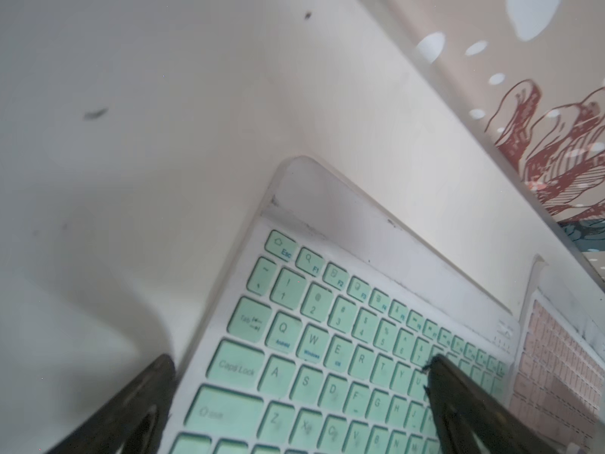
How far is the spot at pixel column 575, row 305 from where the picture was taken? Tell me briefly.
0.291 meters or so.
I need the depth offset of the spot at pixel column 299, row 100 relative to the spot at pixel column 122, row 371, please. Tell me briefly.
I'd say 0.029 meters.
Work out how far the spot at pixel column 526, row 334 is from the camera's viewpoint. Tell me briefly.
Estimated at 0.231 meters.
